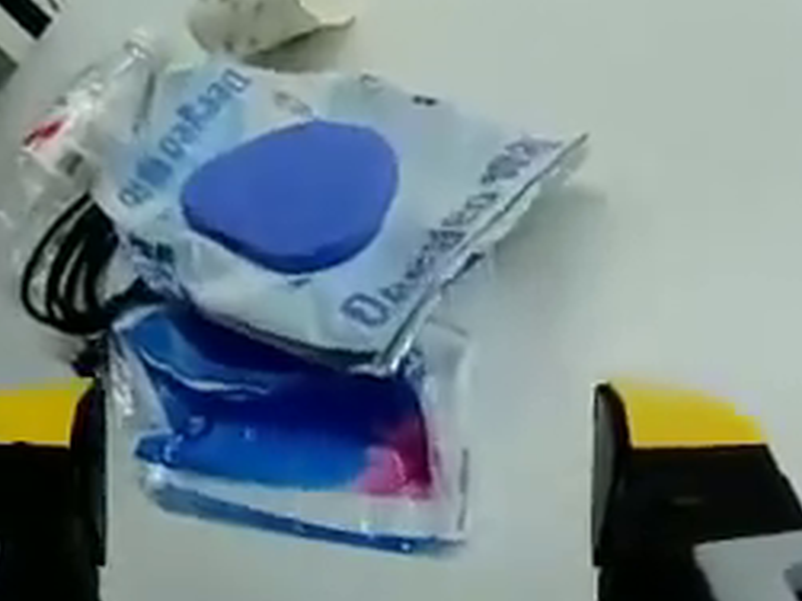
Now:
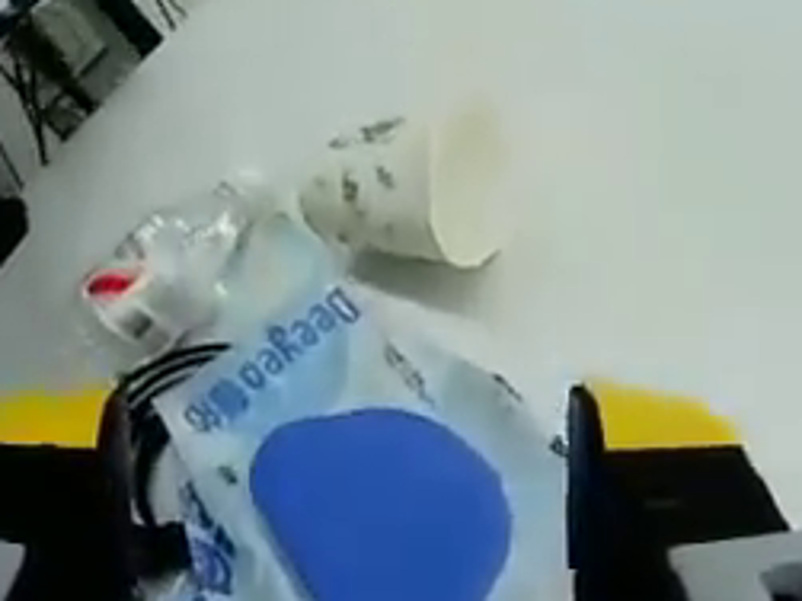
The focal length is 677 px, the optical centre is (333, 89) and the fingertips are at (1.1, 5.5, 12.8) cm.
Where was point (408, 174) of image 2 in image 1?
out of view
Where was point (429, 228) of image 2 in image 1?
out of view
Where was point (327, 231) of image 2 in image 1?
[215, 43]
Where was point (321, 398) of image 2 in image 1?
[228, 141]
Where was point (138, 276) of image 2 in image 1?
[66, 118]
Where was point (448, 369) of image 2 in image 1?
[327, 89]
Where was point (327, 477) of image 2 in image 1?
[243, 176]
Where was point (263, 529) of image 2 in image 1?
[198, 229]
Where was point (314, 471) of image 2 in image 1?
[232, 177]
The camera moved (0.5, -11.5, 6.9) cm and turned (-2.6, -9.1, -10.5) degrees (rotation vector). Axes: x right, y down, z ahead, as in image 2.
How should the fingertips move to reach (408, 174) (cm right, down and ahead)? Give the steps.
In image 1: out of view, so can't triangulate
Depth by eye ≈ 26.2 cm
Right of the camera = (x - centre x) · depth / focal length = (408 - 333) · 26.2 / 677 = 2.9 cm
Down from the camera = (y - centre y) · depth / focal length = (174 - 89) · 26.2 / 677 = 3.3 cm
From the fingertips = (right, down, depth) - fingertips = (2.9, 3.3, 26.2) - (1.1, 5.5, 12.8) = (1.8, -2.2, 13.4) cm
Between the fingers? no
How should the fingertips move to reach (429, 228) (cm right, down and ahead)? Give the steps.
In image 1: out of view, so can't triangulate
Depth by eye ≈ 25.3 cm
Right of the camera ≈ 3.7 cm
Down from the camera ≈ 5.3 cm
From the fingertips = (right, down, depth) - fingertips = (3.7, 5.3, 25.3) - (1.1, 5.5, 12.8) = (2.6, -0.2, 12.5) cm
Between the fingers? no
